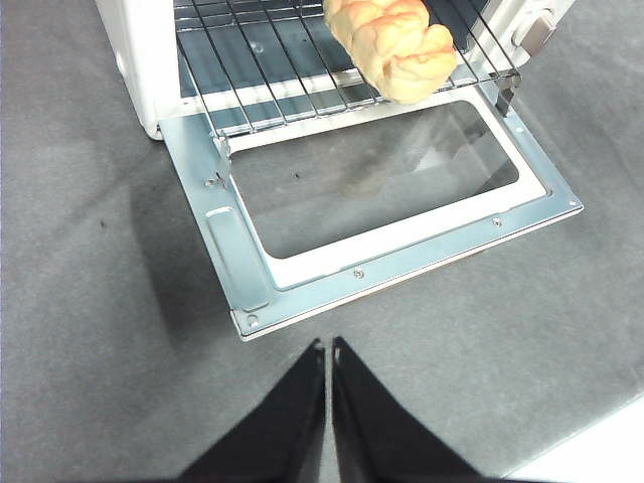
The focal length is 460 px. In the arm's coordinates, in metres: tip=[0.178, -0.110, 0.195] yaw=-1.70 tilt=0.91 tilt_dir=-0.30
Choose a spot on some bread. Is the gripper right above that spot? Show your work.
Bread: pixel (406, 57)
Going straight down, the gripper lands at: (270, 428)
Offset right in the image ≈ 0.066 m
Offset up in the image ≈ 0.215 m
Image right, in the arm's axes = (cos(yaw), sin(yaw)) = (cos(-1.70), sin(-1.70)) = (-0.129, -0.992)
Image up, in the arm's axes = (-sin(yaw), cos(yaw)) = (0.992, -0.129)
Move = offset right * image right + offset up * image up = 0.066 * (-0.129, -0.992) + 0.215 * (0.992, -0.129) = (0.205, -0.093) m
New position = tip + move = (0.178, -0.110) + (0.205, -0.093) = (0.383, -0.203) m
Distance to move = sqrt(0.205^2 + (-0.093)^2) = 0.225 m
Lined up (within 0.02 m)? 0.225 >= 0.02, so no
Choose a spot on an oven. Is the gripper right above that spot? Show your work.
Oven: pixel (332, 191)
Going straight down, the gripper lands at: (270, 428)
Offset right in the image ≈ 0.038 m
Offset up in the image ≈ 0.179 m
Image right, in the arm's axes = (cos(yaw), sin(yaw)) = (cos(-1.70), sin(-1.70)) = (-0.129, -0.992)
Image up, in the arm's axes = (-sin(yaw), cos(yaw)) = (0.992, -0.129)
Move = offset right * image right + offset up * image up = 0.038 * (-0.129, -0.992) + 0.179 * (0.992, -0.129) = (0.173, -0.061) m
New position = tip + move = (0.178, -0.110) + (0.173, -0.061) = (0.351, -0.171) m
Distance to move = sqrt(0.173^2 + (-0.061)^2) = 0.183 m
Lined up (within 0.02 m)? 0.183 >= 0.02, so no
